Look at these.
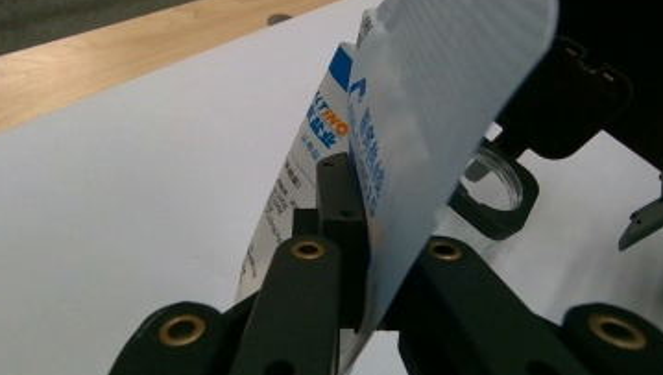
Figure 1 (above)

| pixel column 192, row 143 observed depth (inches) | 12.6 |
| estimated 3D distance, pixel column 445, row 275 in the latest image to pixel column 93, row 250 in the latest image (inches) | 9.8 |
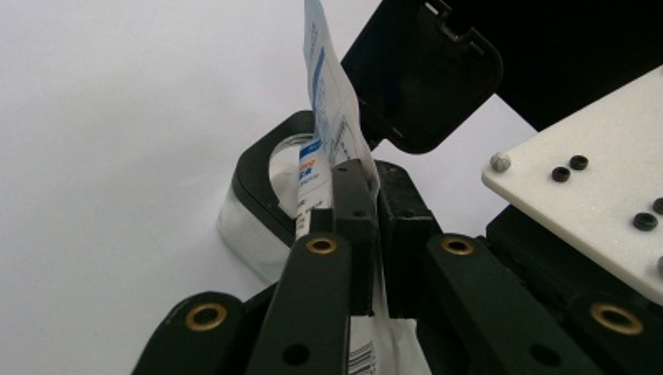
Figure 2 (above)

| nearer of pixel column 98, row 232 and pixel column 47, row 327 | pixel column 47, row 327 |
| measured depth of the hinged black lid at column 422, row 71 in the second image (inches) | 7.4 |
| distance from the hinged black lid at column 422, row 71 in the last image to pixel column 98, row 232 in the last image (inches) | 8.2 |
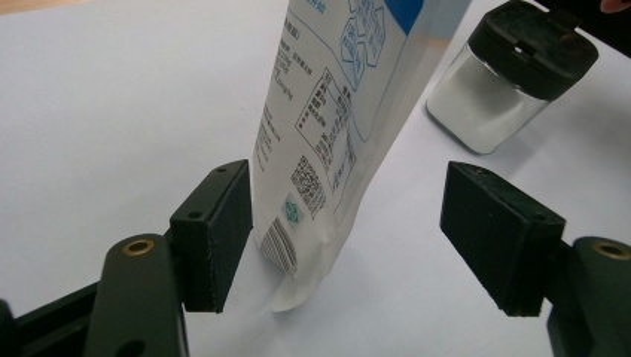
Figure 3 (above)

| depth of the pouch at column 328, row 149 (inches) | 4.3 |
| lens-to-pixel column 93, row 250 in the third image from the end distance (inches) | 9.7 |
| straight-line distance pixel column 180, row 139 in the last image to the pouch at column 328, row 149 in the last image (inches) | 5.3 |
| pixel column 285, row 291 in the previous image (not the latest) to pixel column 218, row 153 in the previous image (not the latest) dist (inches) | 8.8 |
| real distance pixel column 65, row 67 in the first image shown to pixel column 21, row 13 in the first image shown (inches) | 49.4 |
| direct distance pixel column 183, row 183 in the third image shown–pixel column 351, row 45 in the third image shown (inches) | 5.6 |
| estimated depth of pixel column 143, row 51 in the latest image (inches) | 9.7 |
